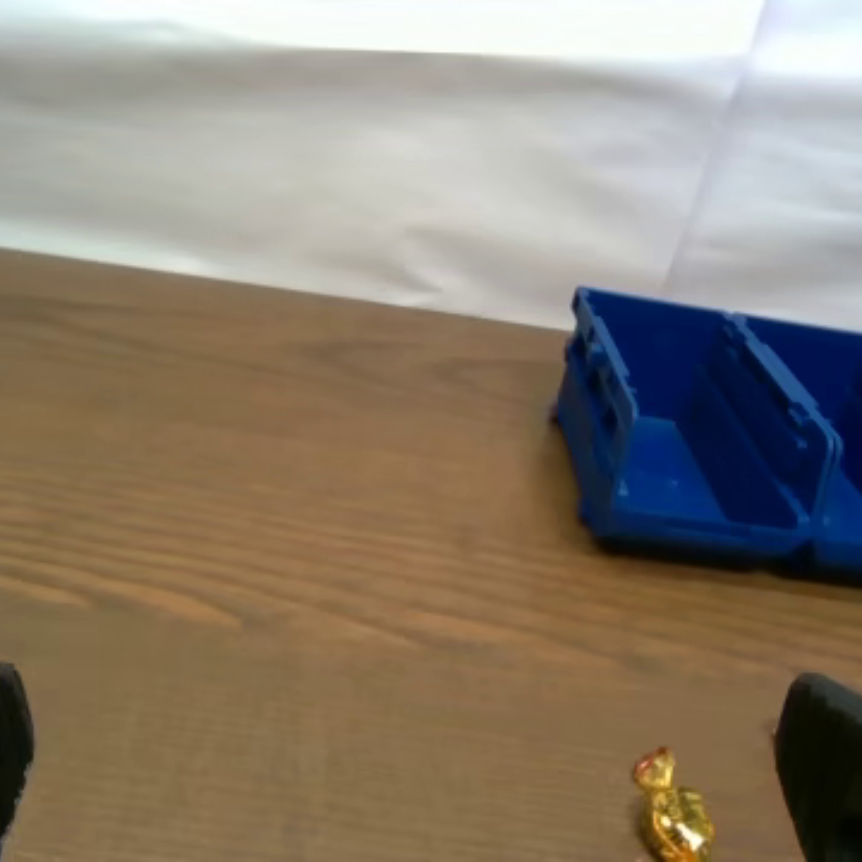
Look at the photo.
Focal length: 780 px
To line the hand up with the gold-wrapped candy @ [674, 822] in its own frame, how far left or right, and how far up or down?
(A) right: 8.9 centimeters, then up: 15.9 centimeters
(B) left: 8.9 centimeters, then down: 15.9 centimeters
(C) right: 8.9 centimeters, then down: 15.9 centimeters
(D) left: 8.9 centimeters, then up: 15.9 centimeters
C
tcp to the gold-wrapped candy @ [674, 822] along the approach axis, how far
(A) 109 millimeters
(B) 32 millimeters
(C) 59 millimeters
A
